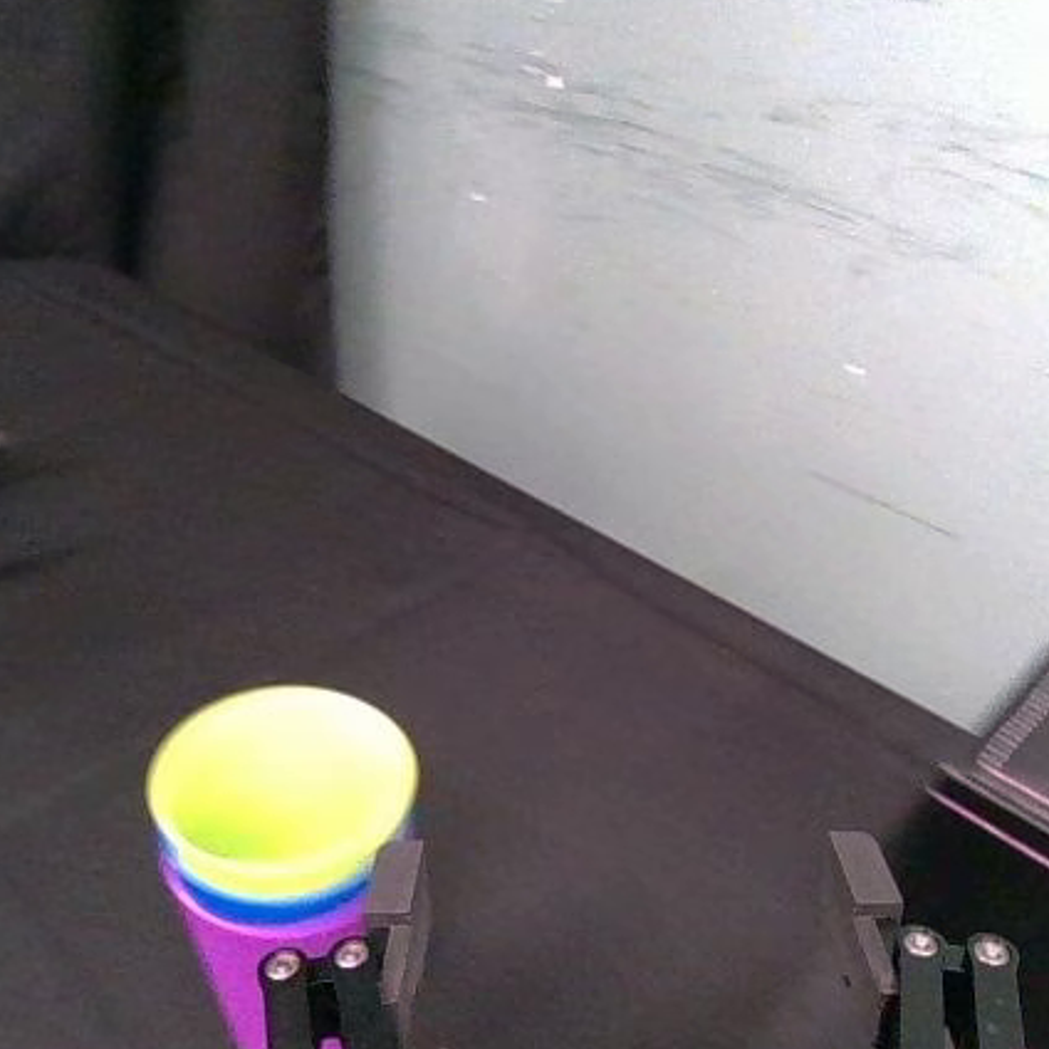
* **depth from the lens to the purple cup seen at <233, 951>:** 24.1 cm
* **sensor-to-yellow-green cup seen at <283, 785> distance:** 27.4 cm
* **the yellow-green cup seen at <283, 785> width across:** 6.6 cm
